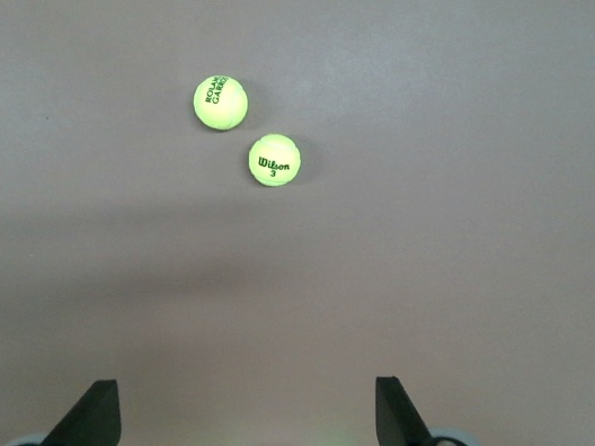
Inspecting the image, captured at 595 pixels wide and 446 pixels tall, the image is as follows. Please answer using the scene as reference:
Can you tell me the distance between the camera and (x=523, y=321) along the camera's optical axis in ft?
2.226

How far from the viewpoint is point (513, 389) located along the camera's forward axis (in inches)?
27.67

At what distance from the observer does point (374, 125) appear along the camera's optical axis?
60.7 cm

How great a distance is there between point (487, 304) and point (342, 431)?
30.6cm

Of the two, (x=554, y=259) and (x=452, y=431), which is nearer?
(x=554, y=259)

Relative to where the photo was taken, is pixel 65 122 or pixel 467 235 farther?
pixel 467 235

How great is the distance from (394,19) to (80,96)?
0.433 meters

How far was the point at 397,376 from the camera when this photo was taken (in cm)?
68.9

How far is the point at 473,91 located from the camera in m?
0.604

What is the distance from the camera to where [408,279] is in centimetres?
65.6

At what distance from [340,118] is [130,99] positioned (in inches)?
11.36

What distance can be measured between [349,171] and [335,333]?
24.7 centimetres

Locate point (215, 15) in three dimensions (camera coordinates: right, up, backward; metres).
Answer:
(-0.107, 0.273, -0.567)

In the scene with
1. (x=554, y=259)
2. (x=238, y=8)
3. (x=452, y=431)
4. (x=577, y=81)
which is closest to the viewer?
(x=238, y=8)

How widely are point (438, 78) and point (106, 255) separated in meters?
0.530

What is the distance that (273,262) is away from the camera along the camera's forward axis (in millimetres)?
640

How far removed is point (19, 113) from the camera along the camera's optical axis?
0.577m

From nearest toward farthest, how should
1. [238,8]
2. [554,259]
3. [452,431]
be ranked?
1. [238,8]
2. [554,259]
3. [452,431]

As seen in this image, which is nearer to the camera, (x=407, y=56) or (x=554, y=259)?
(x=407, y=56)

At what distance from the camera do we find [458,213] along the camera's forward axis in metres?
0.638

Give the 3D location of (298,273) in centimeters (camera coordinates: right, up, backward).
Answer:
(0.0, -7.4, -64.5)

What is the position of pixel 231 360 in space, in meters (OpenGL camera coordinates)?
(-0.103, -0.214, -0.669)

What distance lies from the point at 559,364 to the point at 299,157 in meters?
0.528
